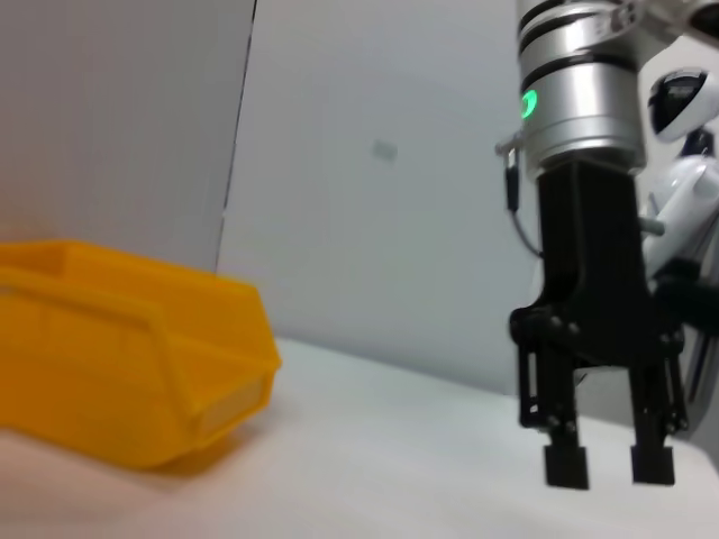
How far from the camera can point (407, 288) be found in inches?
32.94

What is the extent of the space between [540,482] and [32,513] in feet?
1.247

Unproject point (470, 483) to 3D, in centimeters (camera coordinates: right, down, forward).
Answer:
(9.2, 16.5, 53.7)

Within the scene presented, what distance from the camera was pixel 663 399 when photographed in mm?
370

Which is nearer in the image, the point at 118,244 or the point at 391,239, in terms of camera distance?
the point at 118,244

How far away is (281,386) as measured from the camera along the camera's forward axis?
68.1 centimetres

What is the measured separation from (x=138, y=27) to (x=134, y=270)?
236mm

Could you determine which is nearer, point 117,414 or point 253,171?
point 117,414

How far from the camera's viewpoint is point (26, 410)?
1.558 feet

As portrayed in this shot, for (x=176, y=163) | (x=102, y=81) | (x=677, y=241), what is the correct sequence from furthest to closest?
(x=677, y=241) → (x=176, y=163) → (x=102, y=81)

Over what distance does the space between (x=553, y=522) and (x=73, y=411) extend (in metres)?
0.345

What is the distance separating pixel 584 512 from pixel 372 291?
0.390 metres

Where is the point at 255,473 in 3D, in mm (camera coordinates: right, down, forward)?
(-69, 143, 489)

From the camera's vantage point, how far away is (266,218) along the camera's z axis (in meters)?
0.873

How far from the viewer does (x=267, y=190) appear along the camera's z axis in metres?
0.869

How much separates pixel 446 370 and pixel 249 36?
477mm

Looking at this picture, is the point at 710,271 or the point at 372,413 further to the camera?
the point at 710,271

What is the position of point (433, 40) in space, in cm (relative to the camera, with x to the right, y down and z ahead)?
(9.4, -27.1, 80.3)

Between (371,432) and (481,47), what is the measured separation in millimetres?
462

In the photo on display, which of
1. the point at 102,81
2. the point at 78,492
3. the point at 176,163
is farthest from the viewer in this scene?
the point at 176,163

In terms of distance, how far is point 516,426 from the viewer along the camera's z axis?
0.689m

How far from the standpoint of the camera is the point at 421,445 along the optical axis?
23.46 inches

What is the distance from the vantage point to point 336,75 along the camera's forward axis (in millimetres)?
833
